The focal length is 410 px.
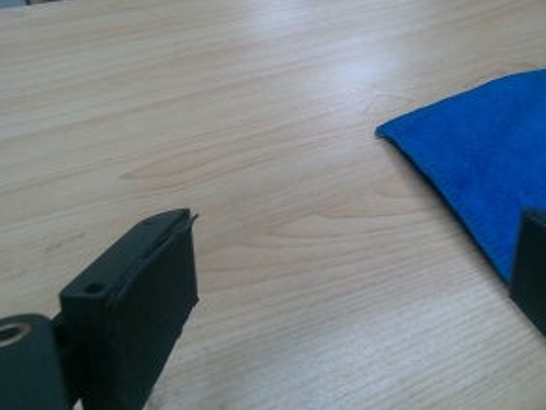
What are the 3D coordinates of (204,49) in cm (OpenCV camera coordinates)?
(-4.2, -9.6, 25.4)

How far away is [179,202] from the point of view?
17.9 cm

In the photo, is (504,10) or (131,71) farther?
(504,10)

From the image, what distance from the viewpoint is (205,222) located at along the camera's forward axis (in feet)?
0.564

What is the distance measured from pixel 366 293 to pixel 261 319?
40 millimetres

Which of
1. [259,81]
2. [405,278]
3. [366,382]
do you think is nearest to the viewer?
[366,382]

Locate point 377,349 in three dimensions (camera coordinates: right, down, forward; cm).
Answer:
(3.6, 5.0, 13.7)

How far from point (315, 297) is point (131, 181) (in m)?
0.098

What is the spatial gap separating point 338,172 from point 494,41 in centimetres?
17.2

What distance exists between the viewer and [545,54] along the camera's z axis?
0.254 m

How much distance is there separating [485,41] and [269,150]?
18.1cm

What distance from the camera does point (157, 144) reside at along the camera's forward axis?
202mm

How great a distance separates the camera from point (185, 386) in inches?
5.20

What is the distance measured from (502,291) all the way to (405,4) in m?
0.235

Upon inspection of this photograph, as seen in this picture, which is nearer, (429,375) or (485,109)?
(429,375)

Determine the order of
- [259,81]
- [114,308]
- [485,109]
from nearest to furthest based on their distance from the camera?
[114,308] < [485,109] < [259,81]

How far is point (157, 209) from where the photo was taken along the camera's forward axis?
6.97 inches

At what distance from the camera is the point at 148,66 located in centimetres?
24.3

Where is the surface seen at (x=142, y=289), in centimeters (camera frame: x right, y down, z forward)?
(-2.2, 1.5, 7.2)

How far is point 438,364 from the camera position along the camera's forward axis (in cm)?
13.3

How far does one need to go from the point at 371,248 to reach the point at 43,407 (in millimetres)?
132

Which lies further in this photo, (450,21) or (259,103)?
(450,21)

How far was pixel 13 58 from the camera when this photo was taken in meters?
0.247
